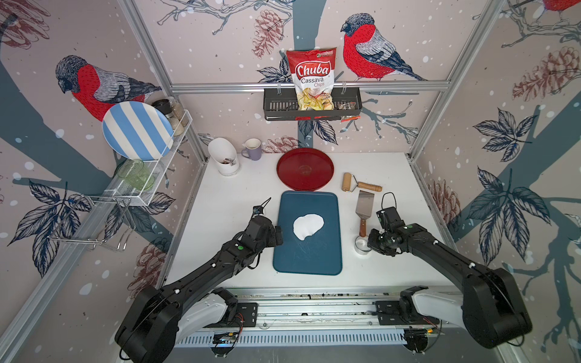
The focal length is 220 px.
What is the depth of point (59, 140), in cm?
54.7
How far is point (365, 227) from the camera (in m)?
0.889
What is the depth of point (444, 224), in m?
1.021
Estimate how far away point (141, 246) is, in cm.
81.9
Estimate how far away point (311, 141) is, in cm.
123.4
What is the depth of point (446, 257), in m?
0.508
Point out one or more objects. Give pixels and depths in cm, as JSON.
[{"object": "white cutlery holder", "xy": [223, 150], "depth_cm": 109.9}, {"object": "spice jar dark lid", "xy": [165, 106], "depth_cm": 80.2}, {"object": "spice jar silver lid", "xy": [178, 111], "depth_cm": 86.9}, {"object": "purple mug", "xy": [252, 150], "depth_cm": 116.4}, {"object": "green glass cup", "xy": [134, 171], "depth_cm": 71.9}, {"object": "blue striped plate", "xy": [137, 131], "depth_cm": 74.1}]
